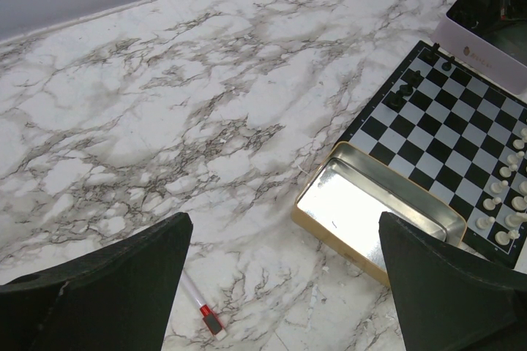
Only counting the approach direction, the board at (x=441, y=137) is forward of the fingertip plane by 0.270 m.
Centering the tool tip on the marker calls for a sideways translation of 0.089 m left.
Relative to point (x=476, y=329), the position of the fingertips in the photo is higher.
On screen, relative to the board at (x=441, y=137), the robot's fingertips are lower.
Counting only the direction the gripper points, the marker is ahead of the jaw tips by 0.023 m.
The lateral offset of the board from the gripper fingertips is 0.223 m right.
